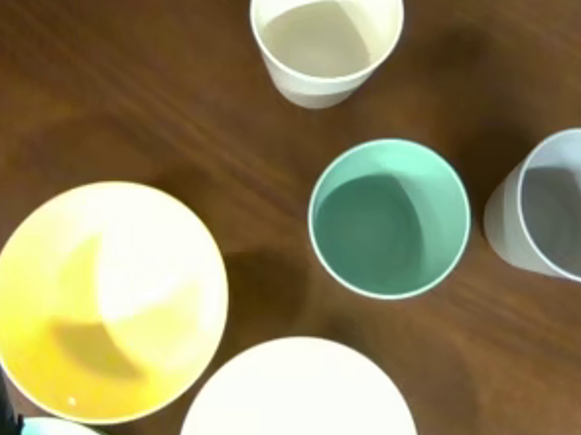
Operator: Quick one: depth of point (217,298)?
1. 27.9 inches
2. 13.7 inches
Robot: 2
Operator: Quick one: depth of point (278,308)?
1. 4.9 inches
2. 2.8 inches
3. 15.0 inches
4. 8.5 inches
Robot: 3
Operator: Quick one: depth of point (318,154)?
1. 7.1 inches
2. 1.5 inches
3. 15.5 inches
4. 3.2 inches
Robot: 3
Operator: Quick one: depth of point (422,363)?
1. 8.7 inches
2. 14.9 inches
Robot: 2
